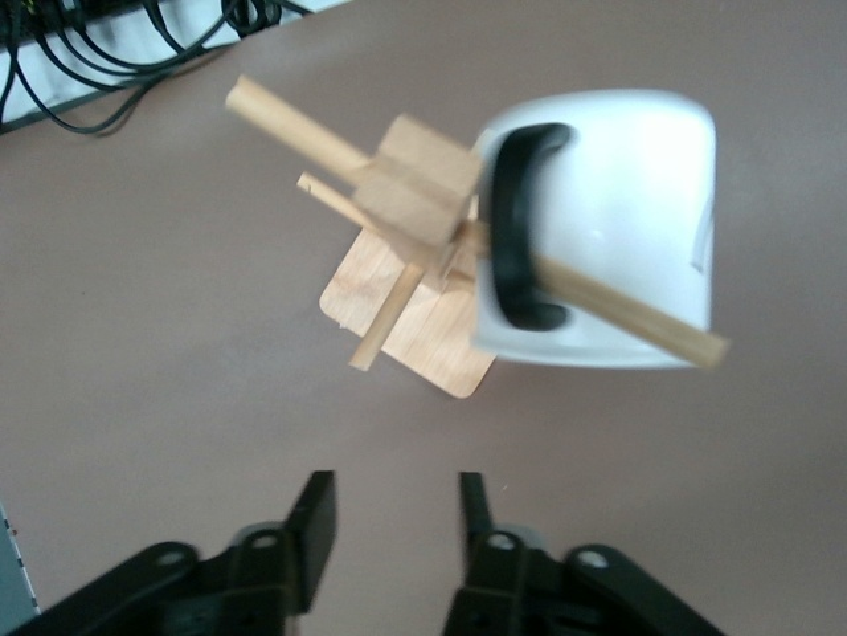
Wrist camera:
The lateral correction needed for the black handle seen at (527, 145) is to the right.
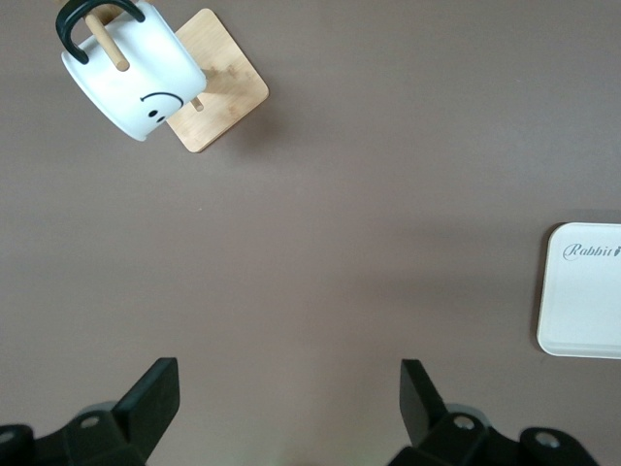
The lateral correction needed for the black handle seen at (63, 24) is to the left.
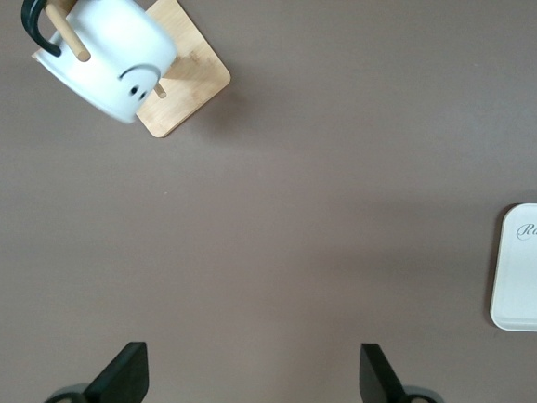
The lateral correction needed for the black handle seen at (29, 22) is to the left.
